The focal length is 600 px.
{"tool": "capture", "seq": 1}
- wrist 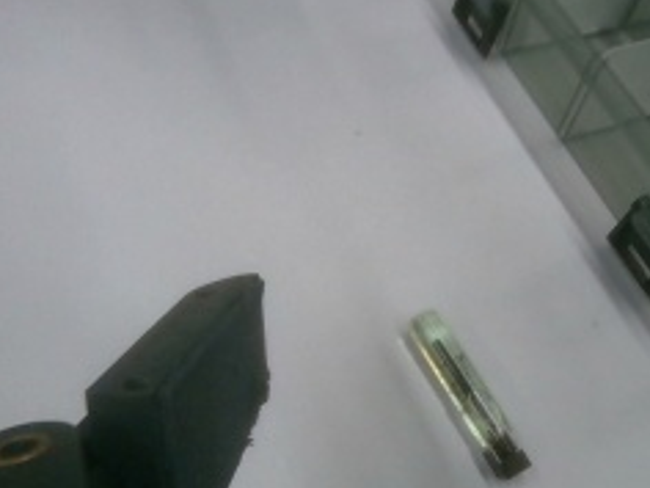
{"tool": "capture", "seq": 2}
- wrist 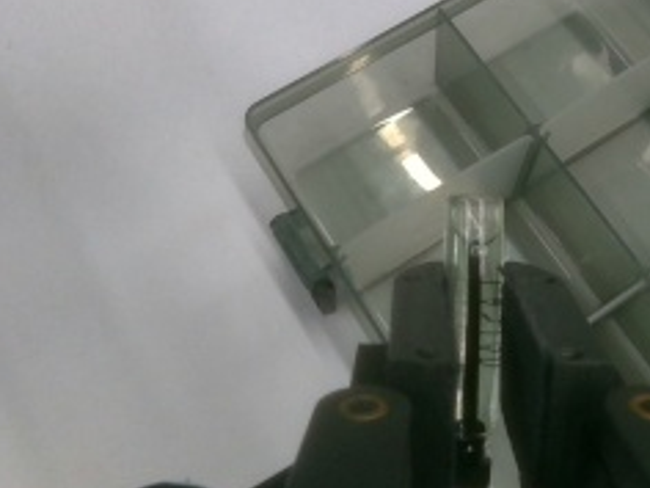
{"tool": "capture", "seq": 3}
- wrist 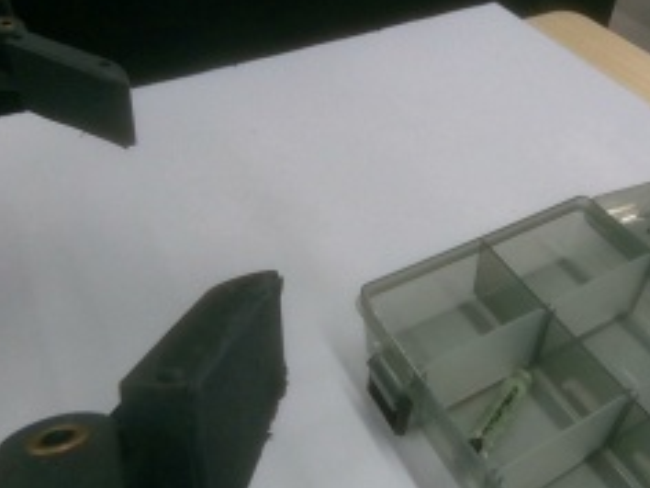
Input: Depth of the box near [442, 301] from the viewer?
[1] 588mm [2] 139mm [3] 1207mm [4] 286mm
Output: 4
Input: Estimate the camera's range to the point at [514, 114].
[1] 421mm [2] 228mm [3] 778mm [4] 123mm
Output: 1
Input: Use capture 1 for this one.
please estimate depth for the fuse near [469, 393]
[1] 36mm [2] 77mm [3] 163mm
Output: 3
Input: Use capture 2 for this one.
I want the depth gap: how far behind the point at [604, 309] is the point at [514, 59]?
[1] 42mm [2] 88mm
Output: 1
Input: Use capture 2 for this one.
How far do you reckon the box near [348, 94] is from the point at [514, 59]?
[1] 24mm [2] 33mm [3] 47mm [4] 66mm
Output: 4
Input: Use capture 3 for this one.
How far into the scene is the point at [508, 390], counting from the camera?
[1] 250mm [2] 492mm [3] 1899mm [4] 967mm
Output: 1
